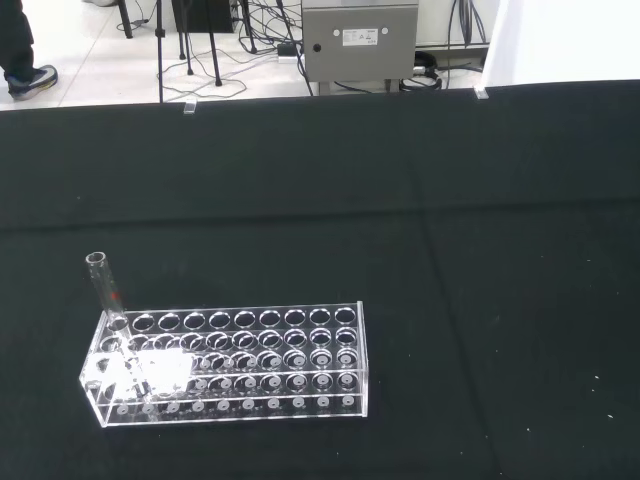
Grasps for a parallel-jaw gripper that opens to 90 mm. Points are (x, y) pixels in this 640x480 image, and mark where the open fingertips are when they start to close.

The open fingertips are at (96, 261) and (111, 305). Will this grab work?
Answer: No

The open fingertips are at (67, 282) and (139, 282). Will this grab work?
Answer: Yes

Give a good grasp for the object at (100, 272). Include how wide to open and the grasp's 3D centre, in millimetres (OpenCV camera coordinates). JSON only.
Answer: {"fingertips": [[69, 293], [133, 287]], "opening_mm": 54, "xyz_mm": [-192, 44, 534]}

